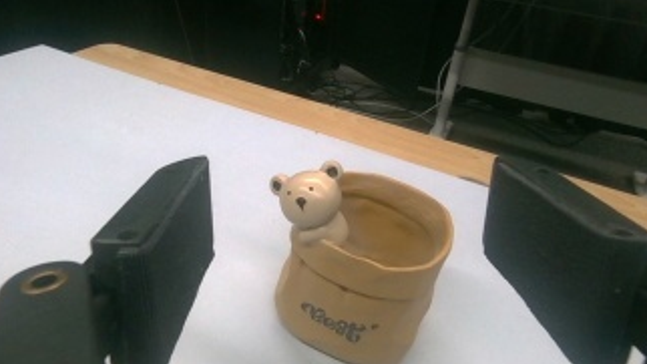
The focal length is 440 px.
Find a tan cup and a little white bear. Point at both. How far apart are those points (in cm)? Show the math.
Tan cup: at (356, 284), depth ≈ 19.4 cm
Little white bear: at (308, 192), depth ≈ 18.8 cm
Offset across the image ≈ 4.7 cm
Depth offset = 19.4 - 18.8 = 0.6 cm
Total distance = √(offset across the image² + depth offset²) = √(4.7² + 0.6²) = 4.7 cm
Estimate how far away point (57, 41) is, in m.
1.155
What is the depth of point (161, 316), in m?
0.070
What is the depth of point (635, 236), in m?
0.066
